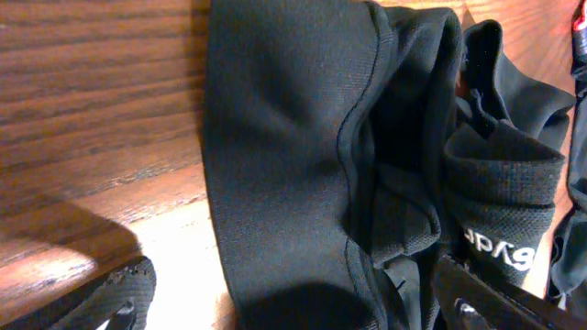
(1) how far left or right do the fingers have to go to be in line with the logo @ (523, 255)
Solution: 7.3 cm to the right
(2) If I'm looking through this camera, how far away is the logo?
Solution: 9.3 cm
